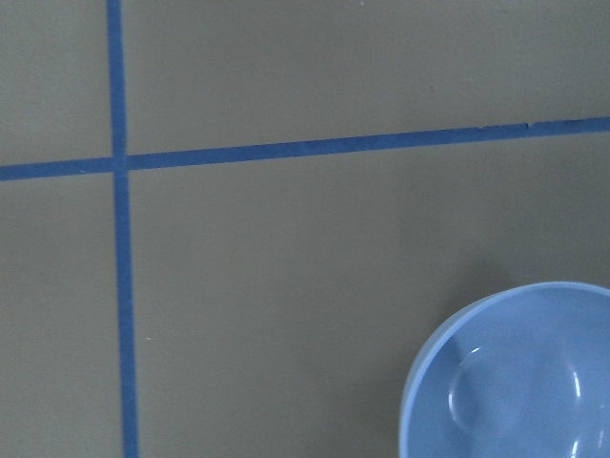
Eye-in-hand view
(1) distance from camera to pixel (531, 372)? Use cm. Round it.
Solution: 27 cm
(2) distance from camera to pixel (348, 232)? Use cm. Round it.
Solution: 28 cm
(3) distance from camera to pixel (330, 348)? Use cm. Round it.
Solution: 28 cm
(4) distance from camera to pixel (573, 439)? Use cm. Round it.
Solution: 26 cm
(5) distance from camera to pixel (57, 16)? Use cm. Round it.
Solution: 29 cm
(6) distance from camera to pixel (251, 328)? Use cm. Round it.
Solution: 28 cm
